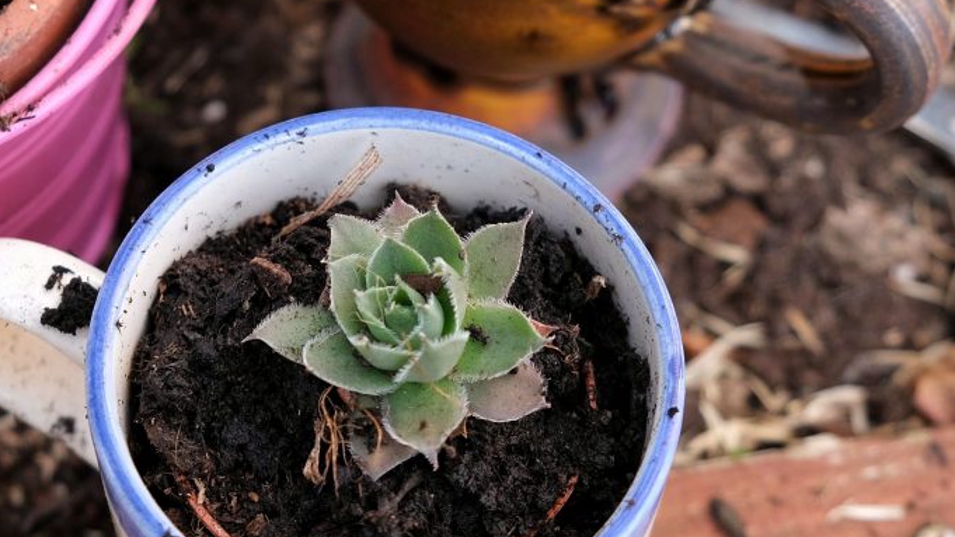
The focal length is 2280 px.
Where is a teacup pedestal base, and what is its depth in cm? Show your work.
Pixel: (529, 111)
Edge pixels: (324, 56), (668, 139)
Apparent size = √((668 - 324)² + (139 - 56)²) = 354 px
Real size ≈ 6.9 cm
Depth = focal length × real size / apparent size = 2280 × 6.9 / 354 = 44.4 cm
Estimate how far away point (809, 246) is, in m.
0.45
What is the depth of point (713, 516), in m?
0.41
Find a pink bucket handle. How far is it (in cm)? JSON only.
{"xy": [56, 82], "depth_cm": 36.2}
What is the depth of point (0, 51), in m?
0.36
